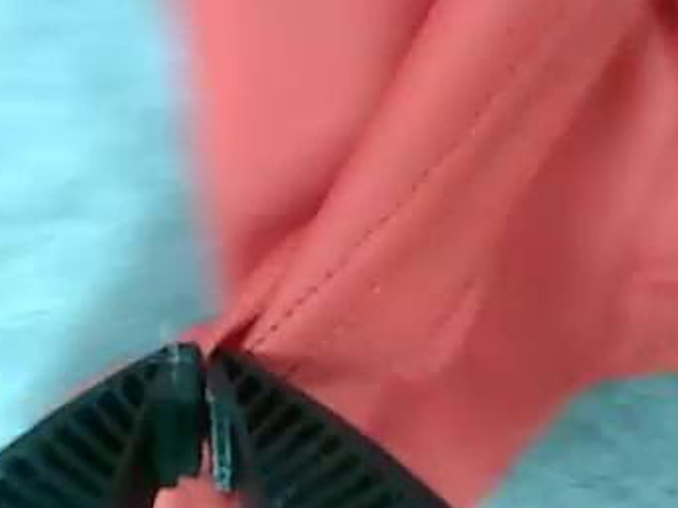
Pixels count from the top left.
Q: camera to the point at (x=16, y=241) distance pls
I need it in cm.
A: Seen from the camera, the point at (x=16, y=241) lies at a depth of 18.1 cm.
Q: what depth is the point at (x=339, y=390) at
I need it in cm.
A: The point at (x=339, y=390) appears at a camera distance of 16.7 cm.
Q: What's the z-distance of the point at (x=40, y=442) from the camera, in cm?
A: The depth of the point at (x=40, y=442) is 10.4 cm.
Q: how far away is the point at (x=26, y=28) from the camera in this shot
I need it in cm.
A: From the lens, the point at (x=26, y=28) is about 16.6 cm away.
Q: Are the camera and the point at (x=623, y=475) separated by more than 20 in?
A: no
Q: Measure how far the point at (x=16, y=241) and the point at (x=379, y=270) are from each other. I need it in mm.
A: As the crow flies, the point at (x=16, y=241) to the point at (x=379, y=270) is 78 mm.
